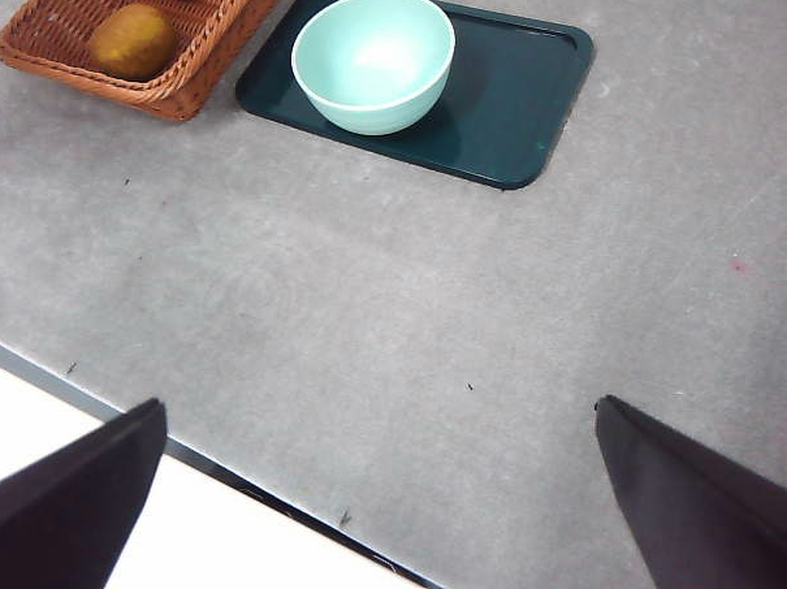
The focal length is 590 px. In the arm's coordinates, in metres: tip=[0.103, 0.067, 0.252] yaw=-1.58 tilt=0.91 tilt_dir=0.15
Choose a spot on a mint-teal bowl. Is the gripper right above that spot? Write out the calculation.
Mint-teal bowl: at (373, 59)
Going straight down, the gripper lands at: (463, 539)
Error right in the image ≈ -0.049 m
Error up in the image ≈ 0.357 m
Image right, in the arm's axes = (cos(yaw), sin(yaw)) = (cos(-1.58), sin(-1.58)) = (-0.009, -1.000)
Image up, in the arm's axes = (-sin(yaw), cos(yaw)) = (1.000, -0.009)
Move = error right × image right + error up × image up = -0.049 × (-0.009, -1.000) + 0.357 × (1.000, -0.009) = (0.357, 0.046) m
New position = tip + move = (0.103, 0.067) + (0.357, 0.046) = (0.460, 0.113) m
Length of the move = √(0.357² + 0.046²) = 0.360 m
Lined up (within 0.02 m)? 0.360 ≥ 0.02, so no
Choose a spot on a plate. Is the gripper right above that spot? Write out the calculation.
Plate: at (514, 95)
Going straight down, the gripper lands at: (463, 539)
Error right in the image ≈ 0.059 m
Error up in the image ≈ 0.317 m
Image right, in the arm's axes = (cos(yaw), sin(yaw)) = (cos(-1.58), sin(-1.58)) = (-0.009, -1.000)
Image up, in the arm's axes = (-sin(yaw), cos(yaw)) = (1.000, -0.009)
Move = error right × image right + error up × image up = 0.059 × (-0.009, -1.000) + 0.317 × (1.000, -0.009) = (0.316, -0.062) m
New position = tip + move = (0.103, 0.067) + (0.316, -0.062) = (0.419, 0.005) m
Length of the move = √(0.316² + (-0.062)²) = 0.322 m
Lined up (within 0.02 m)? 0.322 ≥ 0.02, so no
